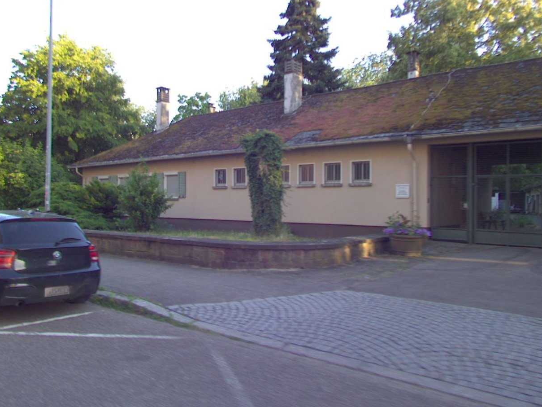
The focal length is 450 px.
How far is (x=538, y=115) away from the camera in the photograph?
40.6ft

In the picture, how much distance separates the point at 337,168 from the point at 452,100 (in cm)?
422

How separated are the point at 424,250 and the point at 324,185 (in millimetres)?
5705

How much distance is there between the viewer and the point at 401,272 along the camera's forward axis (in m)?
8.83

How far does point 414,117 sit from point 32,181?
17.1 m

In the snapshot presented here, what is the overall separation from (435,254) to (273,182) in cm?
498

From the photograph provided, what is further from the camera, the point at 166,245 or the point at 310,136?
the point at 310,136

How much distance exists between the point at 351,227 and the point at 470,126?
485 centimetres

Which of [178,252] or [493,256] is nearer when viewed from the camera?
[178,252]

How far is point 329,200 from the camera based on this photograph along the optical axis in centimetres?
1613

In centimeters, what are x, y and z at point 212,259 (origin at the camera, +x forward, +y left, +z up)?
(904, 120, -109)

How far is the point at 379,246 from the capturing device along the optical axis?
36.8ft

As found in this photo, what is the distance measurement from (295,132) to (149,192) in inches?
237

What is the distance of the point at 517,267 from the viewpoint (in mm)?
9324

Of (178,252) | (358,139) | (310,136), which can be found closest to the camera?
(178,252)

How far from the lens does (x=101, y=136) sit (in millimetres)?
31052

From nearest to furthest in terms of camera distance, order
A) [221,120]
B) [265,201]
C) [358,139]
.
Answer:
[265,201] < [358,139] < [221,120]

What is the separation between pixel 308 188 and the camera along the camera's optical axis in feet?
54.7

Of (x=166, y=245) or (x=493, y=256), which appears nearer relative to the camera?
(x=166, y=245)

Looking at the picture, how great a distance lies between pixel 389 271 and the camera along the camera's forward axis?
29.2ft

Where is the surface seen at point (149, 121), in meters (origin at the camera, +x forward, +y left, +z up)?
(55.05, 15.26, 10.04)

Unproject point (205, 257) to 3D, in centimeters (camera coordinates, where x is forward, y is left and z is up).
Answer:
(914, 136, -108)

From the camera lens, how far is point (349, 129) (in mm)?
15849
